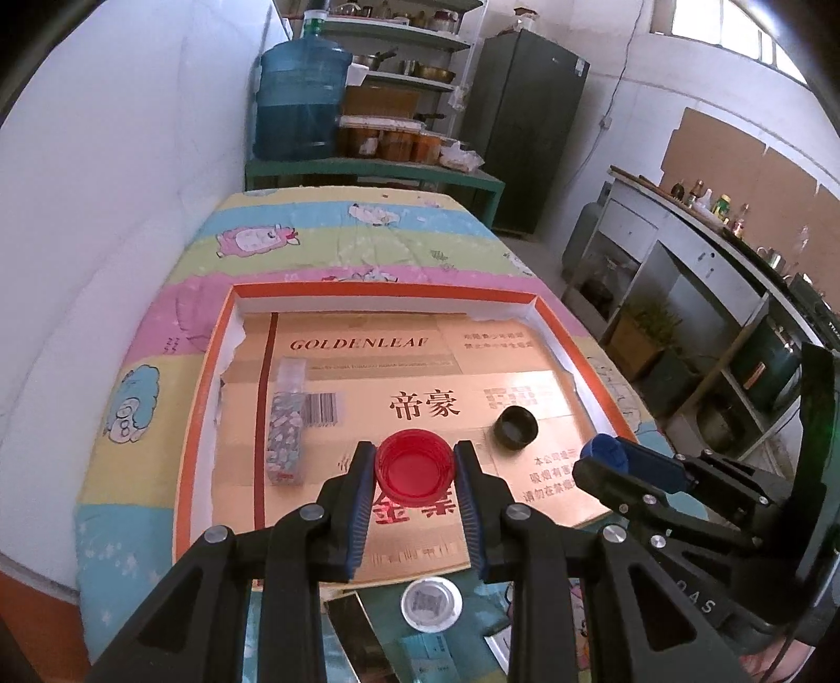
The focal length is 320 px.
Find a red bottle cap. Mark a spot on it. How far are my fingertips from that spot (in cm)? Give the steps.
Where the fingertips would meet: at (415, 451), depth ≈ 13.1 cm
Red bottle cap: at (415, 471), depth ≈ 11.7 cm
Forward = object depth - fingertip depth = 11.7 - 13.1 = -1.4 cm
Right of the fingertips ≈ 0.0 cm
Down from the fingertips ≈ 0.4 cm
Total distance = √(forward² + right² + down²) = √((-1.4)² + 0.0² + 0.4²) = 1.5 cm
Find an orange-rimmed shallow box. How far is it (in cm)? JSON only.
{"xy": [199, 400], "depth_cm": 16.2}
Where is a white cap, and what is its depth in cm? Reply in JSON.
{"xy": [431, 604], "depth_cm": 13.0}
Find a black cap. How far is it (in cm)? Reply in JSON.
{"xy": [515, 428], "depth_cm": 21.6}
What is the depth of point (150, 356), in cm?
20.6
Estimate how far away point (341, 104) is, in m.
0.704
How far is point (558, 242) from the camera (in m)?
2.050
